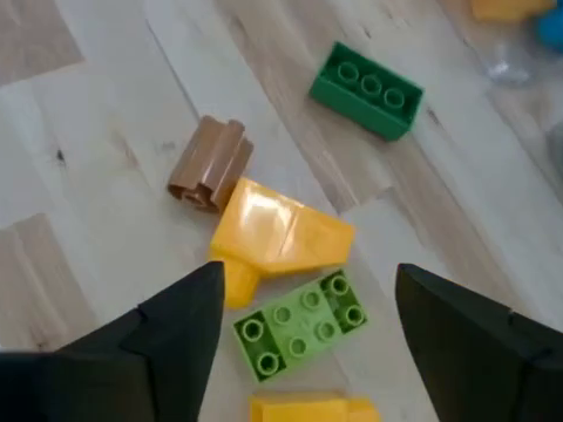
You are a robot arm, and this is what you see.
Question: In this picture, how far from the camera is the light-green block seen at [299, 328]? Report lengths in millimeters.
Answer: 179mm

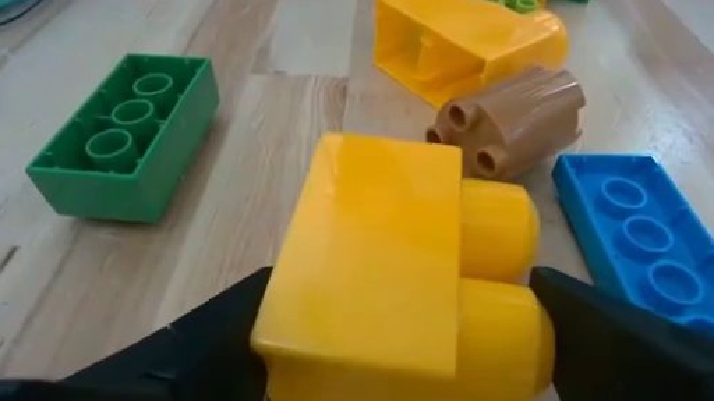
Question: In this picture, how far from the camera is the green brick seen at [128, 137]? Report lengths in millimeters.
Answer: 137mm

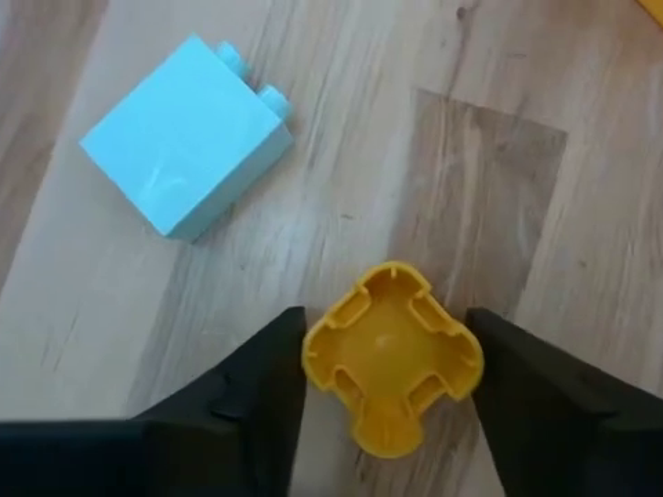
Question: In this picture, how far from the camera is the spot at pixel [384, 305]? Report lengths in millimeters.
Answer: 105mm

